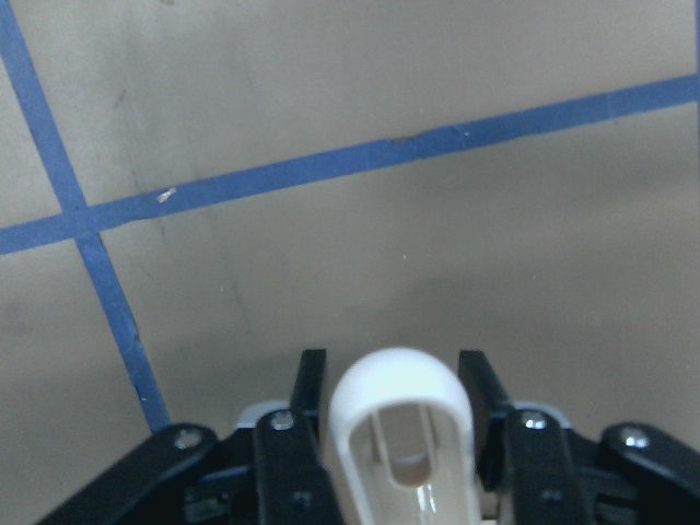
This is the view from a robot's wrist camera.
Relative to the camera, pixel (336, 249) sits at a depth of 19.8 centimetres.
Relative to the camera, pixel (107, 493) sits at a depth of 8.6 centimetres.
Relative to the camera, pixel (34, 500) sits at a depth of 22.3 centimetres.
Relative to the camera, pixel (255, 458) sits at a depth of 10.4 centimetres.
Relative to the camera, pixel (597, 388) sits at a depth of 21.3 centimetres.
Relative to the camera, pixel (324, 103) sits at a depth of 18.4 centimetres.
